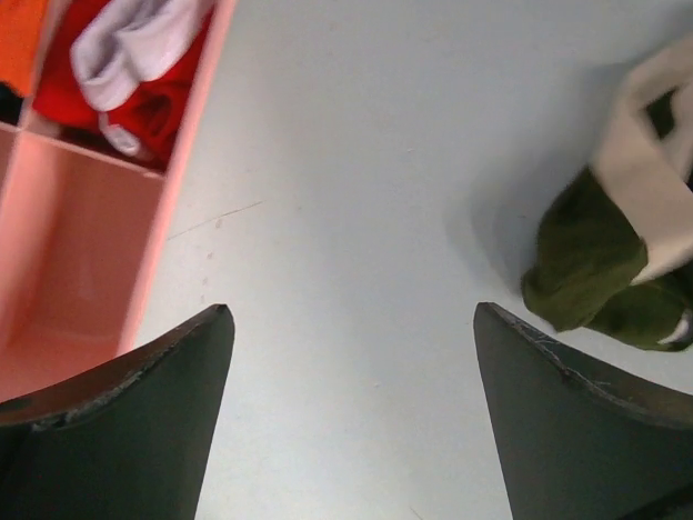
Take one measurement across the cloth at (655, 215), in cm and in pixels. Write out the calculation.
True span ≈ 20.7 cm
Opposite edges: (653, 349), (658, 53)
Apparent span = √((658 - 653)² + (349 - 53)²) = 296 px
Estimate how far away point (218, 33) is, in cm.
18.2
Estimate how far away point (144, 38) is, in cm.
17.5
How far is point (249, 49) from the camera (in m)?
0.262
